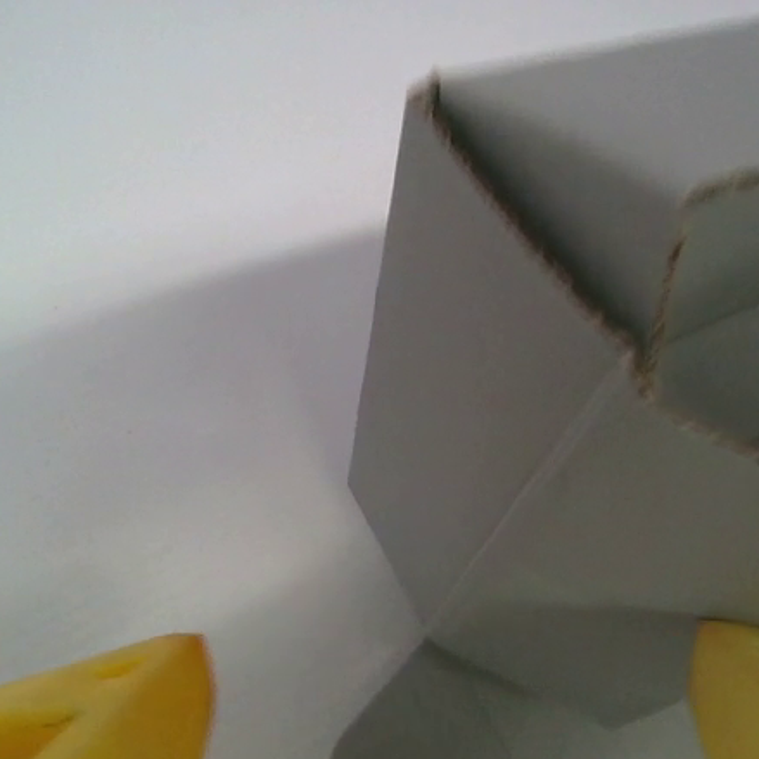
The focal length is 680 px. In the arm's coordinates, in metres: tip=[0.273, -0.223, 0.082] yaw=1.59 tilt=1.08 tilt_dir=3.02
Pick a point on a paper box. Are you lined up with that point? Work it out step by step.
Paper box: pixel (536, 398)
Going straight down, the gripper lands at: (357, 745)
Offset right in the image ~ 0.004 m
Offset up in the image ~ 0.026 m
Image right, in the arm's axes = (cos(yaw), sin(yaw)) = (cos(1.59), sin(1.59)) = (-0.019, 1.000)
Image up, in the arm's axes = (-sin(yaw), cos(yaw)) = (-1.000, -0.019)
Move = offset right * image right + offset up * image up = 0.004 * (-0.019, 1.000) + 0.026 * (-1.000, -0.019) = (-0.026, 0.004) m
New position = tip + move = (0.273, -0.223) + (-0.026, 0.004) = (0.247, -0.219) m
Length of the move = sqrt((-0.026)**2 + 0.004**2) = 0.026 m
Lined up (within 0.02 m)? 0.026 >= 0.02, so no
